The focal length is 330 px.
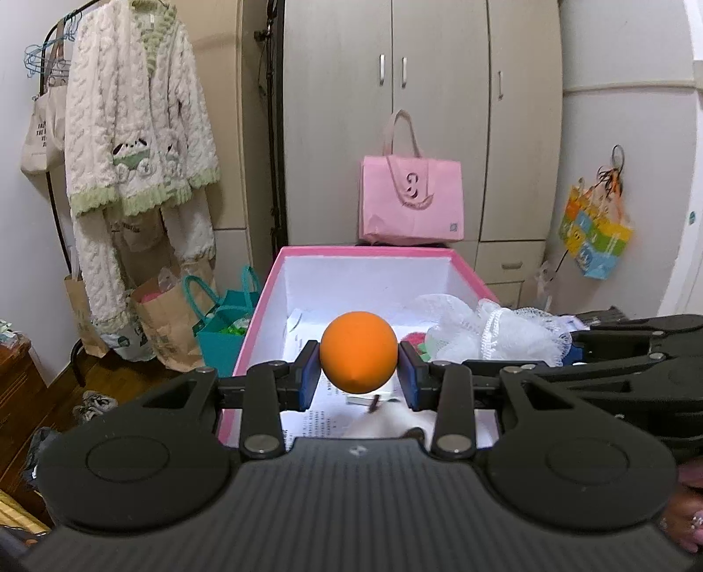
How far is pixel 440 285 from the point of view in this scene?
395 mm

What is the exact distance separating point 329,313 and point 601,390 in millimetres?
344

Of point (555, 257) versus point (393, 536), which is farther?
point (555, 257)

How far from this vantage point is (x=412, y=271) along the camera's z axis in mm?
387

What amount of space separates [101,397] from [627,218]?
1935mm

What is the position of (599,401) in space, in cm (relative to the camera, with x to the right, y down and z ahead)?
(7.9, 4.2, 7.8)

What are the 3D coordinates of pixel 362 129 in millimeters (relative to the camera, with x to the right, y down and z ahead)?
(24, -452, 978)

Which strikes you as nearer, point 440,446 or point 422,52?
point 440,446

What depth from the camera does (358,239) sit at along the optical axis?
44.37 inches

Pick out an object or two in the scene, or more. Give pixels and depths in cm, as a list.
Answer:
- pouf (492, 330): 16.8 cm
- orange sponge ball (358, 352): 13.2 cm
- open pink box (369, 252): 37.8 cm
- cardigan (136, 145): 65.7 cm

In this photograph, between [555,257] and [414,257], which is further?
[555,257]

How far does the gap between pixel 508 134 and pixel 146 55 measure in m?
1.203

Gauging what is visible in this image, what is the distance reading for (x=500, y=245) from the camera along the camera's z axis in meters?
1.203

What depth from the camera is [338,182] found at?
1042 millimetres

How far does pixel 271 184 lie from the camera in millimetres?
1315

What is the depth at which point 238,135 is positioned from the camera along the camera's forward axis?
3.411 feet

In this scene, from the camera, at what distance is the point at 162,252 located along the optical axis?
1155mm

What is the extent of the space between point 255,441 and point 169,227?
1160mm
